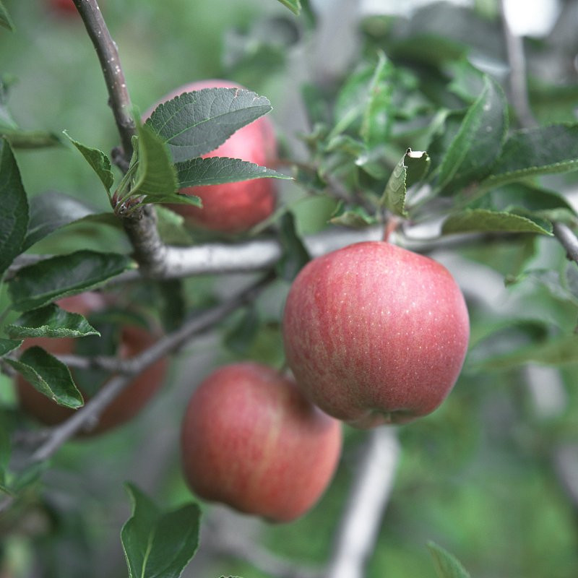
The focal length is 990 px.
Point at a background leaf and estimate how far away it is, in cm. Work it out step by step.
Location: (205, 118)
Endpoints: (157, 133), (267, 100)
Size in the image = √((267 - 157)² + (133 - 100)²) = 115 px
True size ≈ 4.5 cm
Depth = focal length × true size / size in the image = 990 × 4.5 / 115 = 38.7 cm
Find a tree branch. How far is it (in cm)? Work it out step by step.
Location: (134, 369)
Endpoints: (19, 464), (271, 276)
Size in the image = √((271 - 19)² + (464 - 276)²) = 314 px
True size ≈ 16.1 cm
Depth = focal length × true size / size in the image = 990 × 16.1 / 314 = 50.8 cm
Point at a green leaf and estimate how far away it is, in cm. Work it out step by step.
Location: (64, 277)
Endpoints: (9, 292), (129, 258)
Size in the image = √((129 - 9)² + (292 - 258)²) = 125 px
True size ≈ 5.4 cm
Depth = focal length × true size / size in the image = 990 × 5.4 / 125 = 42.8 cm
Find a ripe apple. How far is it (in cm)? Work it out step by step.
Location: (376, 334)
Endpoints: (289, 292), (458, 374)
Size in the image = √((458 - 289)² + (374 - 292)²) = 188 px
True size ≈ 7.7 cm
Depth = focal length × true size / size in the image = 990 × 7.7 / 188 = 40.5 cm
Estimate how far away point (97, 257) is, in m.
0.432
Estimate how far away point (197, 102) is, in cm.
38.3
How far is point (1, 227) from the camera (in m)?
0.411
